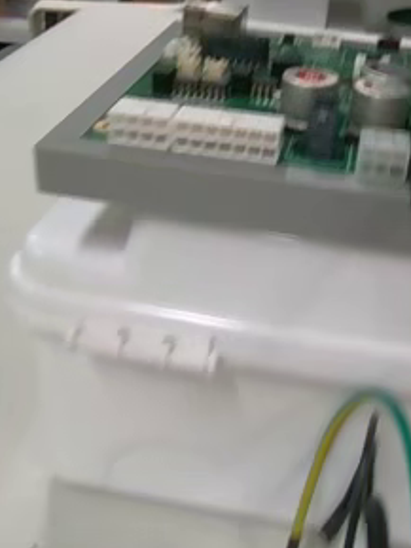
Question: From where this photo was taken, how far away is the spot at pixel x=237, y=103?
A: 8.8 cm
B: 26.0 cm
C: 15.1 cm
D: 44.5 cm
Answer: B: 26.0 cm

Question: Give me the depth of the spot at pixel x=374, y=461.
A: 11.5 cm
B: 2.5 cm
C: 24.9 cm
D: 5.3 cm
Answer: C: 24.9 cm

Question: How much distance separates the camera from the spot at pixel x=247, y=420?
A: 38.2 cm
B: 25.3 cm
C: 16.7 cm
D: 11.1 cm
Answer: B: 25.3 cm

